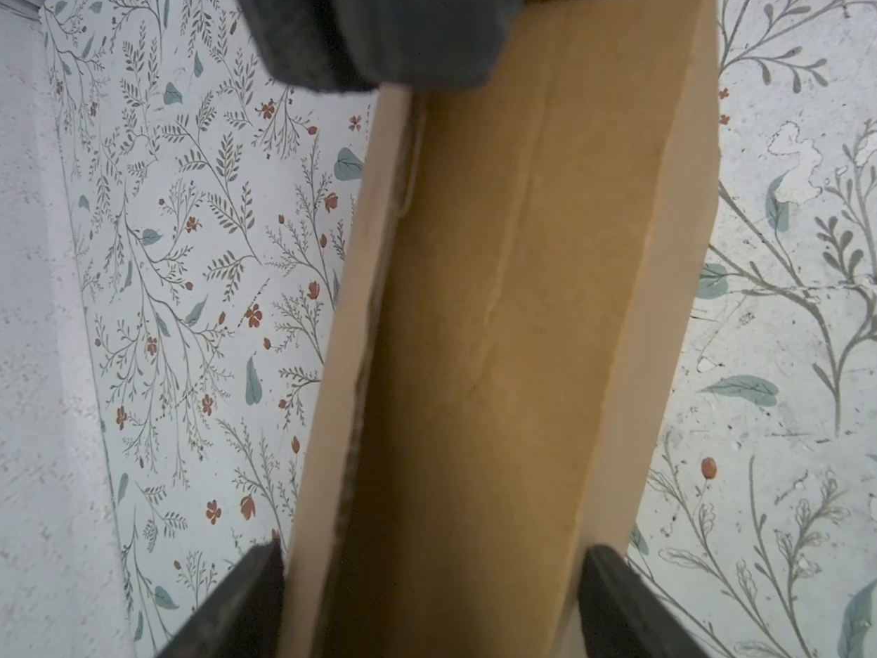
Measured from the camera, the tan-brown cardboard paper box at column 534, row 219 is 7.6 centimetres away.
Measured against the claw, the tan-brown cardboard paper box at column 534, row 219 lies right.
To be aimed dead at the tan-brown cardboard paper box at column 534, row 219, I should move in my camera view up.
